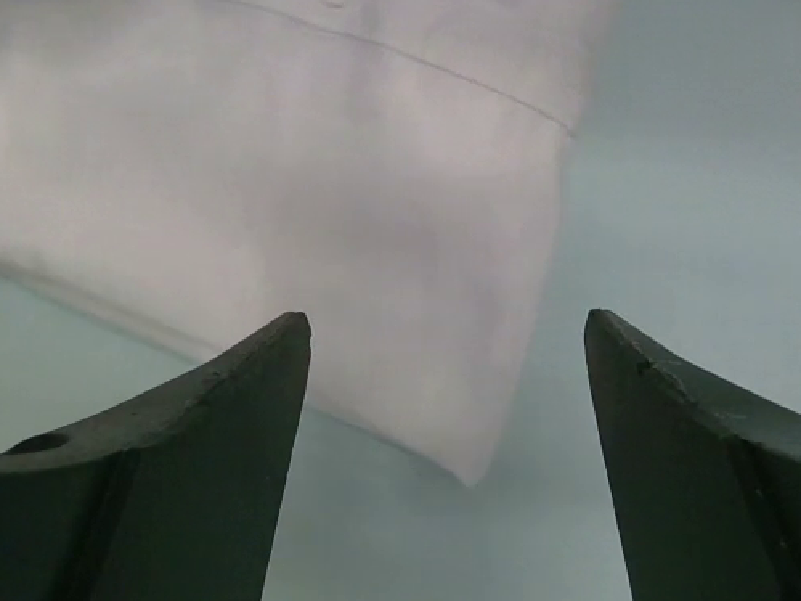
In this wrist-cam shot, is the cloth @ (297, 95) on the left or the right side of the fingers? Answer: Left.
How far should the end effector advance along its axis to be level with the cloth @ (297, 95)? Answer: 4.8 in.
